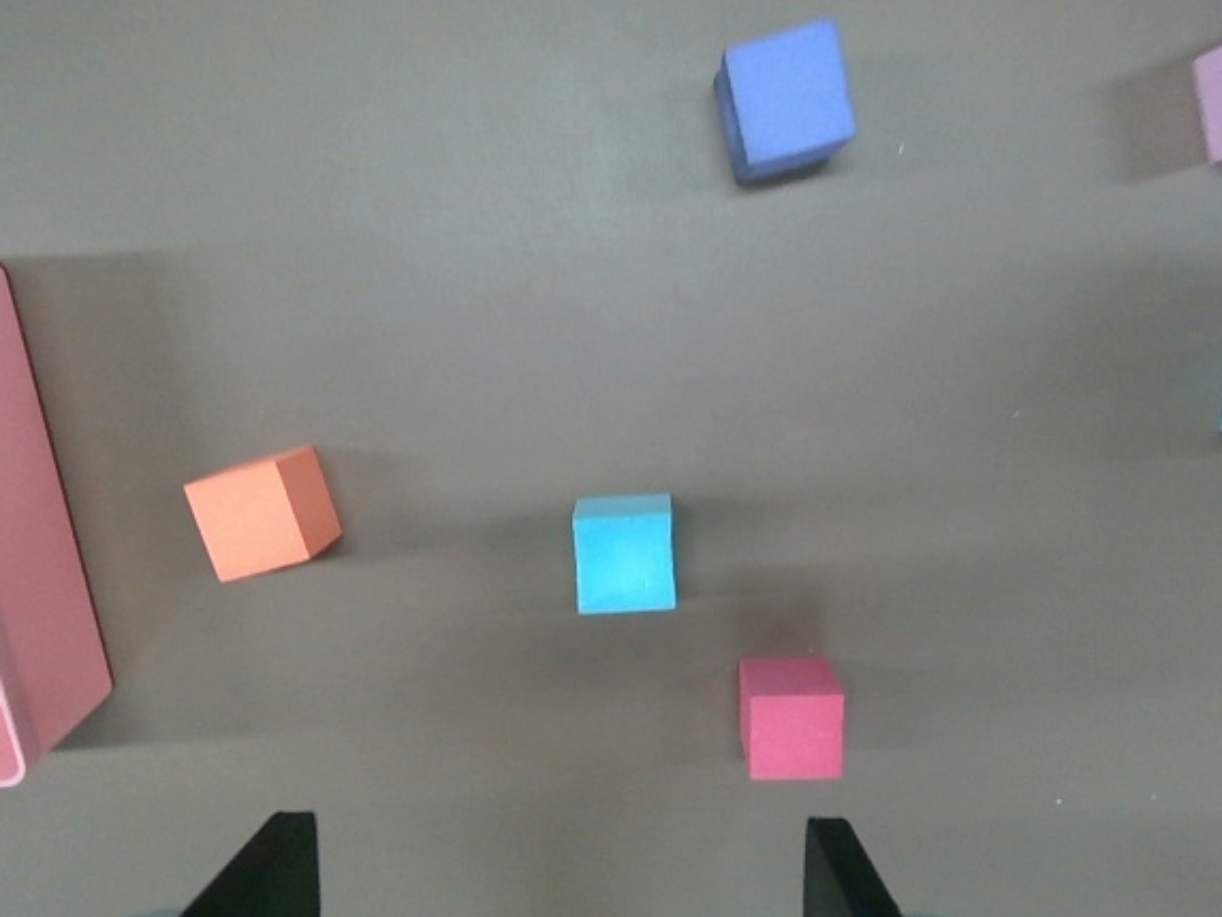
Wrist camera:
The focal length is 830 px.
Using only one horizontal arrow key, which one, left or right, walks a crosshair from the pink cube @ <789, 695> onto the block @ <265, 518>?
left
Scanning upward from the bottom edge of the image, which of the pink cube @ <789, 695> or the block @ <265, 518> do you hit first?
the pink cube
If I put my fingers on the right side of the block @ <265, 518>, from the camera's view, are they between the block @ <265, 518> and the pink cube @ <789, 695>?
yes
